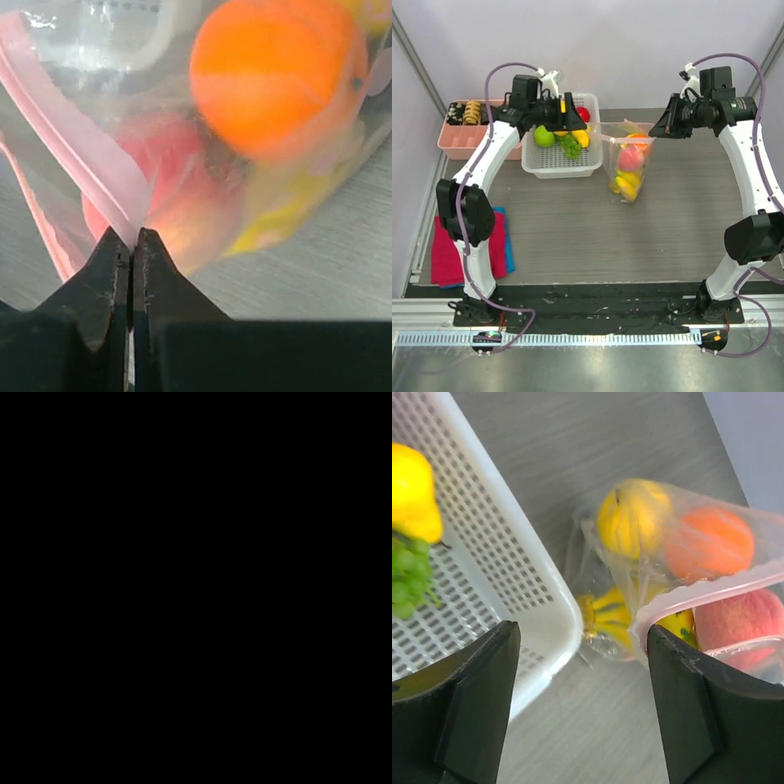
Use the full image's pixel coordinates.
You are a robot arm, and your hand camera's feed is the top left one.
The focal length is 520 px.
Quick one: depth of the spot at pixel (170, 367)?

The spot at pixel (170, 367) lies at roughly 3.5 cm from the camera.

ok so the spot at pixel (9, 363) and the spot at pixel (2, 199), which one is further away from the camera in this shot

Of the pair the spot at pixel (9, 363) and the spot at pixel (2, 199), the one farther out is the spot at pixel (2, 199).

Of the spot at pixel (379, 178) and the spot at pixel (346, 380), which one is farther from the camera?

From the camera's viewpoint, the farther of the spot at pixel (346, 380) and the spot at pixel (379, 178) is the spot at pixel (379, 178).

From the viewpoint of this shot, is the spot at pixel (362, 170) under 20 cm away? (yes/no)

no

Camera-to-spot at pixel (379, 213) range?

In camera coordinates, the spot at pixel (379, 213) has a depth of 39.8 cm.

